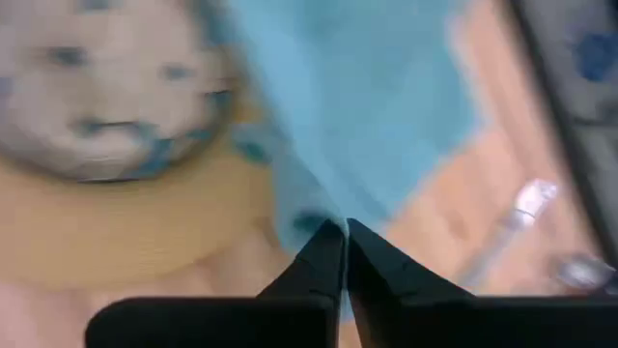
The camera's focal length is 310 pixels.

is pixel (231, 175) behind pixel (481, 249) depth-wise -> No
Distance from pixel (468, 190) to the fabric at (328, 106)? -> 21.0 centimeters
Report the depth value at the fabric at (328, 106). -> 34.4 centimeters
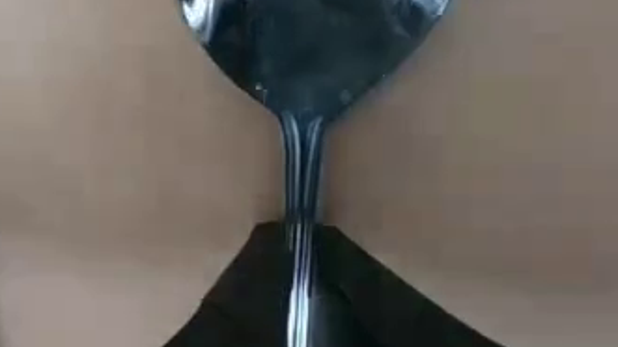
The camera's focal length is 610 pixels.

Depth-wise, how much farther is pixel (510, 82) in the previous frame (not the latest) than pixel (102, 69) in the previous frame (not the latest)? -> 17.4 centimeters
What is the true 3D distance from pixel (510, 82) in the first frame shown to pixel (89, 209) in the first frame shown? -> 53.3 centimeters
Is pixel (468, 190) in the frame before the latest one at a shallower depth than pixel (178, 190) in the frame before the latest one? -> No
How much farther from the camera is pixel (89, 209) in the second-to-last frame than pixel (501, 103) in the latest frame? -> 16.5 centimeters
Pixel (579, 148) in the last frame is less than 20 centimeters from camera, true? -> Yes
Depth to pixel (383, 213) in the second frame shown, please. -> 10.9 centimeters
